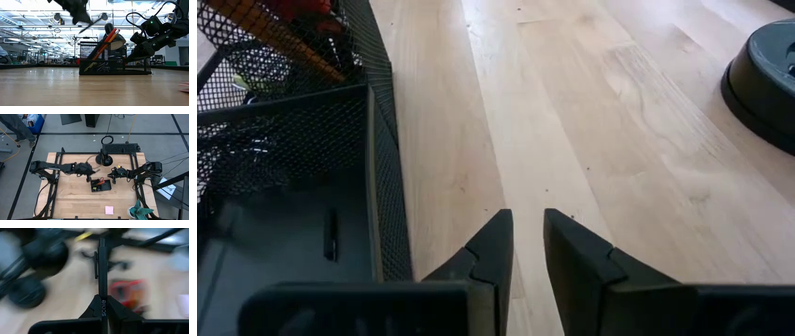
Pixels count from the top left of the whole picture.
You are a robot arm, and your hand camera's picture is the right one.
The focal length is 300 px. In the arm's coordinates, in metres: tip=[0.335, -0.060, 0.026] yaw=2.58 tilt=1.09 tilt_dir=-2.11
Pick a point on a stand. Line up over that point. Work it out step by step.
Stand: pixel (767, 79)
Going straight down, the gripper lands at: (524, 266)
Error right in the image ≈ 0.148 m
Error up in the image ≈ 0.098 m
Image right, in the arm's axes = (cos(yaw), sin(yaw)) = (cos(2.58), sin(2.58)) = (-0.846, 0.533)
Image up, in the arm's axes = (-sin(yaw), cos(yaw)) = (-0.533, -0.846)
Move = error right * image right + error up * image up = 0.148 * (-0.846, 0.533) + 0.098 * (-0.533, -0.846) = (-0.177, -0.004) m
Target = tip + move = (0.335, -0.060) + (-0.177, -0.004) = (0.158, -0.064) m
Length of the move = sqrt((-0.177)^2 + (-0.004)^2) = 0.177 m
Lined up to begin with (within 0.02 m)? 0.177 >= 0.02, so no
